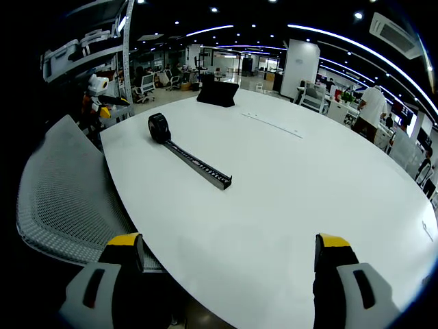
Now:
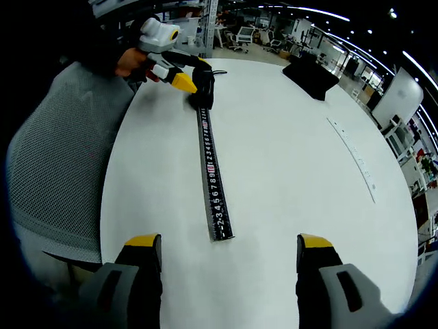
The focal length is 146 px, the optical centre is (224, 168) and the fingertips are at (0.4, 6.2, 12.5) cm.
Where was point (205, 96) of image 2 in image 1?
[164, 132]
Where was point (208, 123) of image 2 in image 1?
[178, 147]
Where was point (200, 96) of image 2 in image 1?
[162, 134]
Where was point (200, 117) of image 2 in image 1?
[169, 146]
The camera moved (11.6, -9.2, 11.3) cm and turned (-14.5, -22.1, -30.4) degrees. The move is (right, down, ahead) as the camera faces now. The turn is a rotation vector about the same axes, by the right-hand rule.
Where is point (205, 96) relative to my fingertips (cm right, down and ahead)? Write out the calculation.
In image 1: (164, 132)
Lens distortion: small
Corrected for the turn = (164, 132) rotated by (14.5, 22.1, 30.4) degrees = (255, 81)
Shift in x = 255 - 205 = 50 px
Pixels from centre = 255 - 224 = 31 px
Depth = (focal length · move right - pixels from centre · move ahead) / shift = (146 · 11.6 - 31 · 11.3) / 50 = (1693.6 - 350.3) / 50 = 1343.3 / 50 = 26.9 cm
Right of the camera ≈ -3.8 cm
Down from the camera ≈ -14.7 cm
From the fingertips = (right, down, depth) - fingertips = (-3.8, -14.7, 26.9) - (0.4, 6.2, 12.5) = (-4.2, -20.9, 14.4) cm
Between the fingers? no
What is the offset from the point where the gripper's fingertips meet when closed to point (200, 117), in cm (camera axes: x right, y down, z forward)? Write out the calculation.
In image 1: (169, 146)
Lens distortion: small
Corrected for the turn = (169, 146) rotated by (14.5, 22.1, 30.4) degrees = (252, 98)
Shift in x = 252 - 200 = 52 px
Pixels from centre = 252 - 224 = 28 px
Depth = (focal length · move right - pixels from centre · move ahead) / shift = (146 · 11.6 - 28 · 11.3) / 52 = (1693.6 - 316.4) / 52 = 1377.2 / 52 = 26.5 cm
Right of the camera ≈ -4.5 cm
Down from the camera ≈ -9.8 cm
From the fingertips = (right, down, depth) - fingertips = (-4.5, -9.8, 26.5) - (0.4, 6.2, 12.5) = (-4.9, -16.0, 14.0) cm
Between the fingers? no
